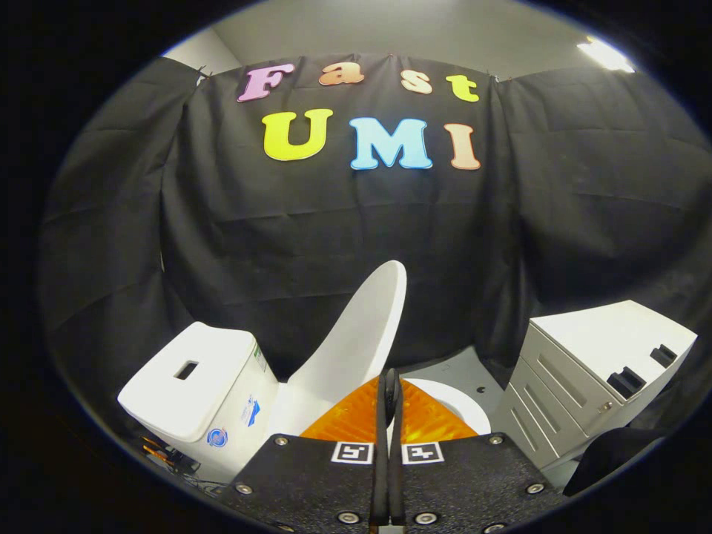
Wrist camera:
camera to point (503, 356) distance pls It's 1.065 m away.
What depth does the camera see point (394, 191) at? Looks like 1.006 m.
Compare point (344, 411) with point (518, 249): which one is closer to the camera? Closer: point (344, 411)
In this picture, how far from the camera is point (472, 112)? Estimated at 1.003 m.
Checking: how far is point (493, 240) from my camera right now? The depth is 1.098 m.
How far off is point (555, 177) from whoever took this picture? Looks like 0.733 m.
